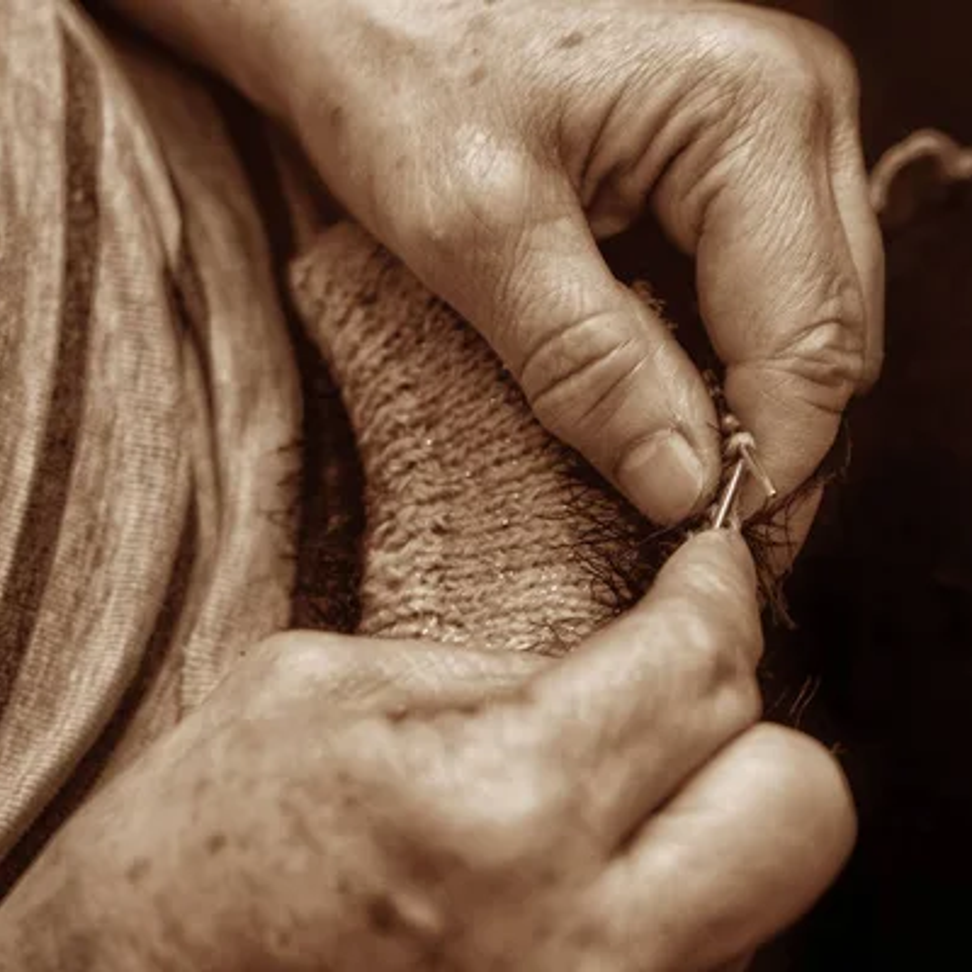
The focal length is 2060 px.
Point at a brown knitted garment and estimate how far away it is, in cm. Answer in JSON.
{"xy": [458, 472], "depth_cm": 35.8}
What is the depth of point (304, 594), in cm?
37.9
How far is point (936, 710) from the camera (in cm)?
44.5
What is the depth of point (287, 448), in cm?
38.1
